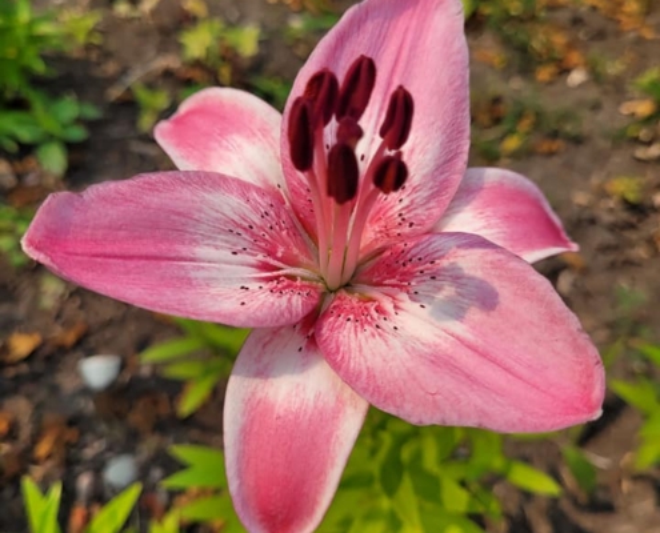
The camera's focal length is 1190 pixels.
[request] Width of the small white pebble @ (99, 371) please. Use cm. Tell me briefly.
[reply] Measured across, the small white pebble @ (99, 371) comes to 2.0 centimetres.
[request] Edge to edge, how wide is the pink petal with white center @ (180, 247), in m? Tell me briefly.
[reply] The pink petal with white center @ (180, 247) has a width of 0.038 metres.
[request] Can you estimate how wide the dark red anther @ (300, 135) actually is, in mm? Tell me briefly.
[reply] The physical width of the dark red anther @ (300, 135) comes out to 7 millimetres.
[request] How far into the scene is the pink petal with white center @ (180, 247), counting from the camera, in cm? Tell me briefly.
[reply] The pink petal with white center @ (180, 247) is at a depth of 31.5 centimetres.
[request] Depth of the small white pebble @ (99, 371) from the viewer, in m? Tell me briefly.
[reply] In this image, the depth of the small white pebble @ (99, 371) is roughly 0.559 metres.
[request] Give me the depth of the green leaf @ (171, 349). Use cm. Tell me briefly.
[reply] The green leaf @ (171, 349) is at a depth of 45.4 centimetres.
